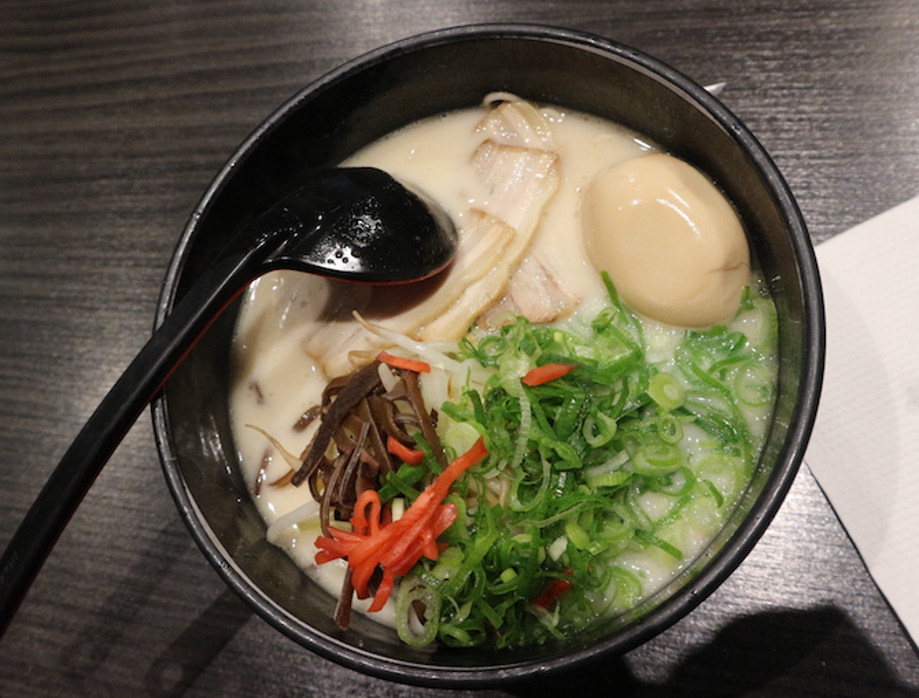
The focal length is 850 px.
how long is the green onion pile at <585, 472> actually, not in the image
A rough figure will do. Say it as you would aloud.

One hundred forty-two millimetres

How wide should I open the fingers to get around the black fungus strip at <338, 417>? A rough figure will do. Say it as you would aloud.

Five millimetres

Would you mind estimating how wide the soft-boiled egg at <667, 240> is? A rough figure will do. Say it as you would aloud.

Forty-three millimetres

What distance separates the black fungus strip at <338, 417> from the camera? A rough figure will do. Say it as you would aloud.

Two hundred fifty-three millimetres

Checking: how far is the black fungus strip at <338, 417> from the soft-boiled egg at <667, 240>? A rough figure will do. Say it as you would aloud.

One hundred thirteen millimetres

